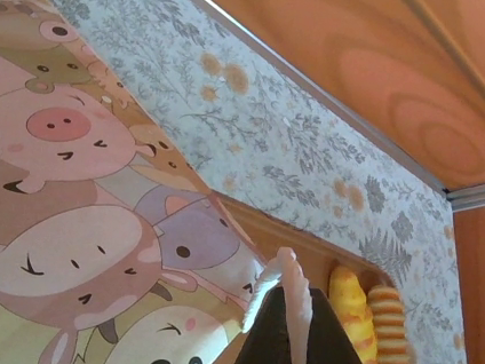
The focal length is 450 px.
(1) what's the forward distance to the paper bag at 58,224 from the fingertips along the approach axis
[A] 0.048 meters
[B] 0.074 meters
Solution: [B]
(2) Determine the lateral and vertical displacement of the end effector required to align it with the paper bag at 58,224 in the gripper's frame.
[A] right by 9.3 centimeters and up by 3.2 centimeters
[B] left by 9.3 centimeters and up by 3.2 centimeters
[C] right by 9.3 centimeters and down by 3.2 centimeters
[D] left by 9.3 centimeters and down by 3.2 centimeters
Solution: [D]
